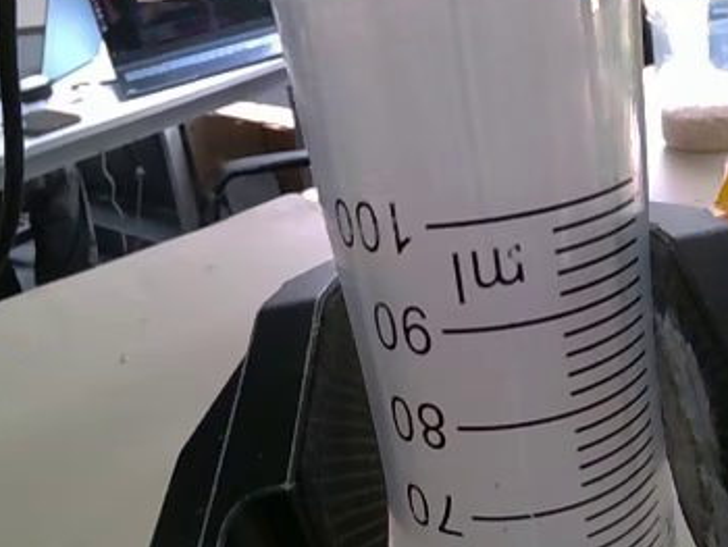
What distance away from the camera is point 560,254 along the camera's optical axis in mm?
72

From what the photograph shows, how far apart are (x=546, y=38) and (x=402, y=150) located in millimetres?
15

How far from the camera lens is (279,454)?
65mm

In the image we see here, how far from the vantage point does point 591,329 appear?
76mm

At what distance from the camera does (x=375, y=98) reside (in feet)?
0.233

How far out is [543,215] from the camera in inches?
2.80

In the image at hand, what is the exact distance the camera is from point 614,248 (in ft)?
0.246

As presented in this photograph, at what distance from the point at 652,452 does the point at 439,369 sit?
26 millimetres

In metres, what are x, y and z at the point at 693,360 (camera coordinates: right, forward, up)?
(0.029, 0.072, -0.008)

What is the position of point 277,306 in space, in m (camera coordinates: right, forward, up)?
(-0.008, 0.082, -0.003)

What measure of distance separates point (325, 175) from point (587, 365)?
0.031 m

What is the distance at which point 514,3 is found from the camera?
66 mm

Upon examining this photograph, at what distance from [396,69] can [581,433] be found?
39mm

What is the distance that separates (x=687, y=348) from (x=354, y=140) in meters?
0.036

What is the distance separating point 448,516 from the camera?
0.084 m

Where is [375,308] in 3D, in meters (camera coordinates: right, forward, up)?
(0.001, 0.079, -0.003)

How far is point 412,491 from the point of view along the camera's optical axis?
86 millimetres
